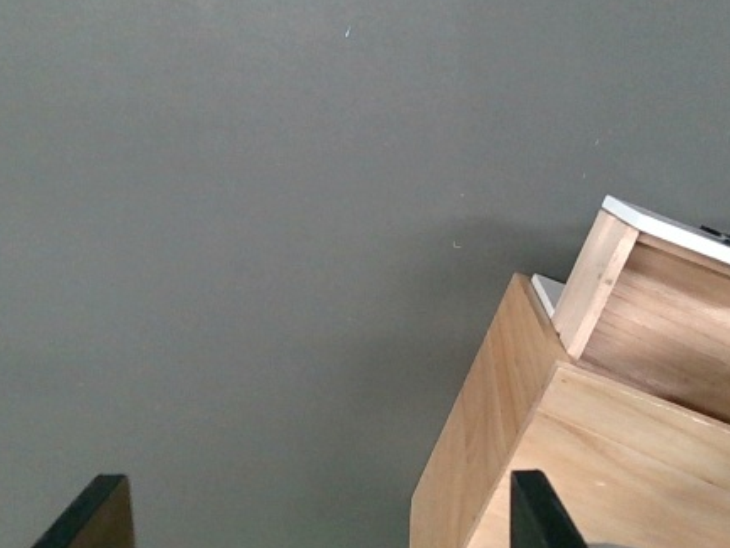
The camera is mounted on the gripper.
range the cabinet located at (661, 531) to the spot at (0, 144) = 62.7 cm.
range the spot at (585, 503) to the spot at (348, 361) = 27.7 cm.
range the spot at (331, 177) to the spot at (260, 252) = 9.7 cm.
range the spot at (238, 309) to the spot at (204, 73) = 21.7 cm.
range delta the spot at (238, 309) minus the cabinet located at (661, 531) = 21.9 cm.
